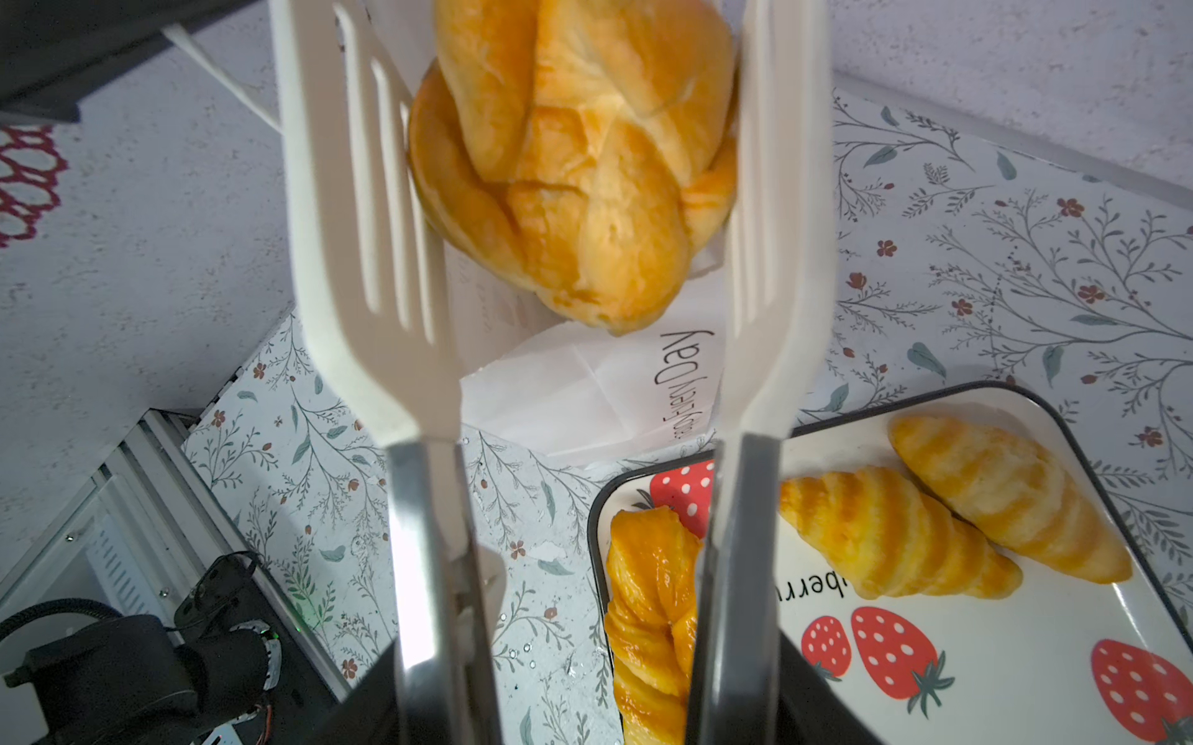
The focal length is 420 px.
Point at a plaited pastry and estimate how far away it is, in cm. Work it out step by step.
Location: (888, 536)
Edge pixels: (858, 594), (928, 497)
Apparent size = √((928 − 858)² + (594 − 497)²) = 120 px
Actual size ≈ 7.7 cm
Distance from the camera = focal length × actual size ÷ apparent size = 420 × 7.7 ÷ 120 = 26.9 cm
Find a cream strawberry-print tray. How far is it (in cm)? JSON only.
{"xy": [1062, 663], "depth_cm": 27.0}
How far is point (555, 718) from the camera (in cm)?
31.8
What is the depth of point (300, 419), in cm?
44.5
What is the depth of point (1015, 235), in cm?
35.7
